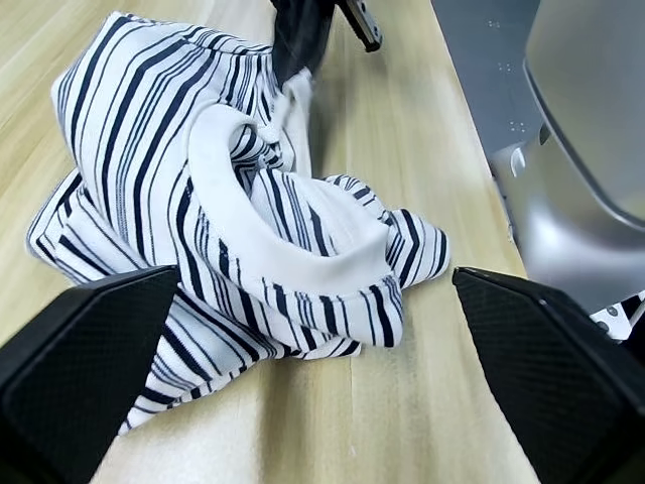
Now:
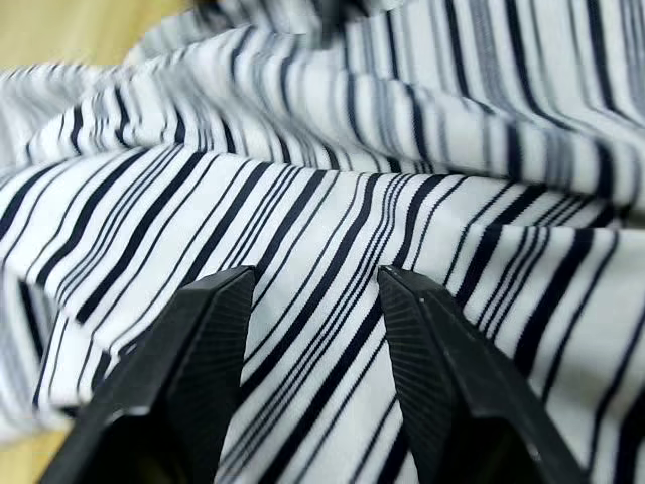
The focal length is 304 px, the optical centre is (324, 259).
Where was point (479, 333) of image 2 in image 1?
on the gripper
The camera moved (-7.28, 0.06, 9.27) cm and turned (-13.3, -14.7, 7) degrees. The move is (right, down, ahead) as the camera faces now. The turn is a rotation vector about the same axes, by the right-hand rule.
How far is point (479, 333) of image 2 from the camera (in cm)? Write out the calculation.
In image 1: it moves with the camera, so can't triangulate
Estimated depth ≈ 6.4 cm
